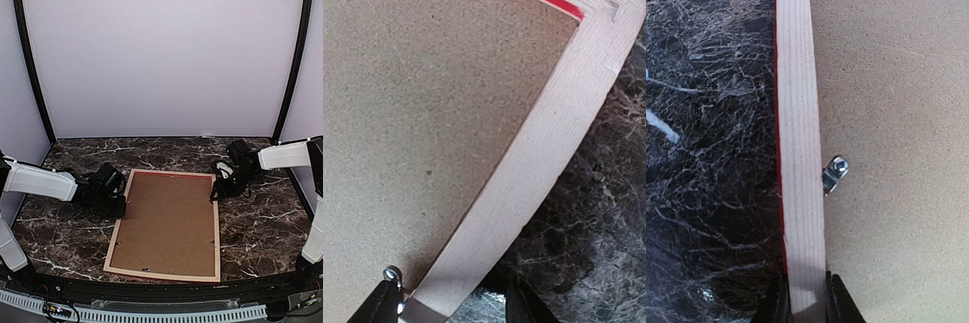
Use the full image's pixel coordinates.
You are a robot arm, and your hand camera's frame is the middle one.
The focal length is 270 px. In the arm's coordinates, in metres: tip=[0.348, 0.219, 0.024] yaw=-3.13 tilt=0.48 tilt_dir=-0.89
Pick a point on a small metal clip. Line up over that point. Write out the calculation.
Small metal clip: pixel (392, 273)
Where the gripper would land: (453, 293)
Error right in the image ~ -0.026 m
Error up in the image ~ 0.003 m
Image right, in the arm's axes = (cos(yaw), sin(yaw)) = (cos(-3.13), sin(-3.13)) = (-1.000, -0.012)
Image up, in the arm's axes = (-sin(yaw), cos(yaw)) = (0.012, -1.000)
Move = error right * image right + error up * image up = -0.026 * (-1.000, -0.012) + 0.003 * (0.012, -1.000) = (0.026, -0.003) m
Goal = tip + move = (0.348, 0.219) + (0.026, -0.003) = (0.374, 0.216) m
Length of the move = sqrt(0.026**2 + (-0.003)**2) = 0.026 m
Lined up to begin with (within 0.02 m)? 0.026 >= 0.02, so no
